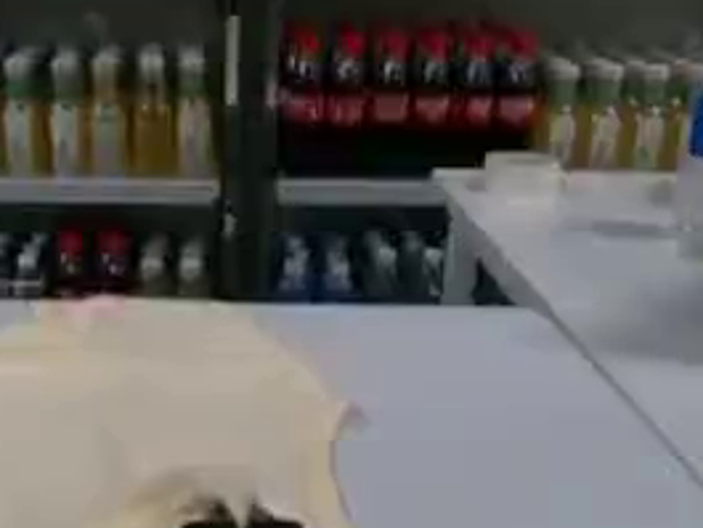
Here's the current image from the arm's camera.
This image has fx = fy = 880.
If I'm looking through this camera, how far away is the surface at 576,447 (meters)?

Approximately 0.59 m.

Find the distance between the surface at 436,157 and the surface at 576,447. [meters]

Approximately 1.03 m.

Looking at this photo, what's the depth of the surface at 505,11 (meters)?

Approximately 1.80 m.

